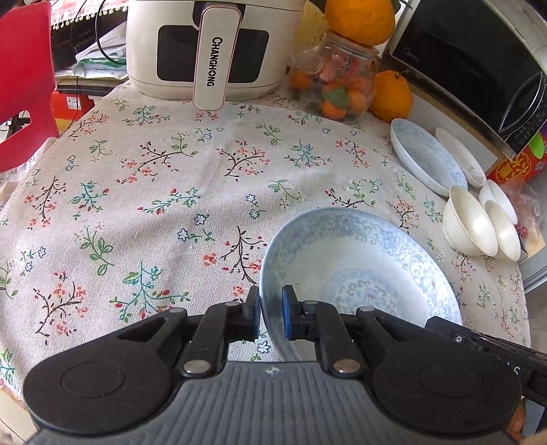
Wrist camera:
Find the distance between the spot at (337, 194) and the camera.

259mm

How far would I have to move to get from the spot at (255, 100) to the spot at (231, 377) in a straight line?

340mm

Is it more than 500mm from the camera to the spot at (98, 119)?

no

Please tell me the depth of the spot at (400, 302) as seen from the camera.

186mm

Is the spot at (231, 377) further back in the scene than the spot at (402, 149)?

no

